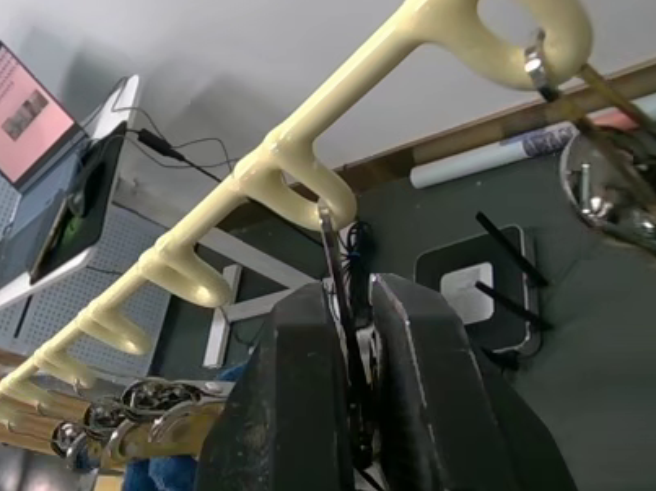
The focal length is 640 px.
From where the camera stands, is the spot at [251, 395] or the spot at [339, 316] closer?
The spot at [251, 395], by the look of it.
From where the camera stands, is the spot at [471, 152] or the metal clip at [332, 257] closer?
The metal clip at [332, 257], by the look of it.
From where the camera stands, is the spot at [280, 356] or the spot at [88, 122] closer?
The spot at [280, 356], by the look of it.
From where the camera stands, is the spot at [96, 221] or the spot at [464, 158] closer?
The spot at [96, 221], by the look of it.
